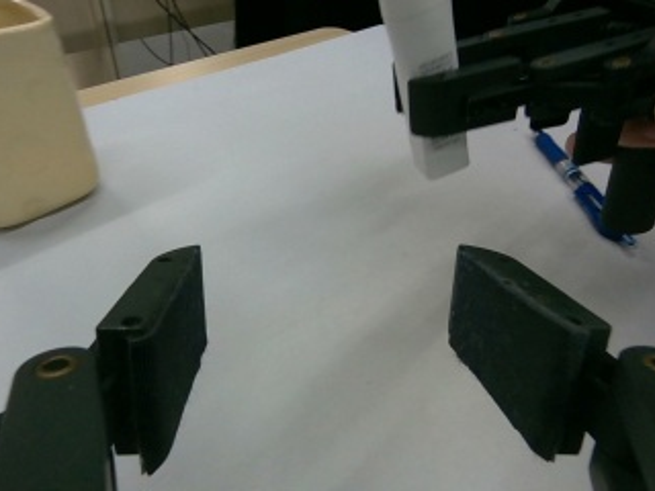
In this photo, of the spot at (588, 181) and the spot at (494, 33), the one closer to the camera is the spot at (494, 33).
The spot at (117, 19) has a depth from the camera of 58.3 inches.
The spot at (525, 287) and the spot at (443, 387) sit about 5.3 inches from each other.
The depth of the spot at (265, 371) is 8.1 inches.
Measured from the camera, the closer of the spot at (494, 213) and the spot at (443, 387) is the spot at (443, 387).
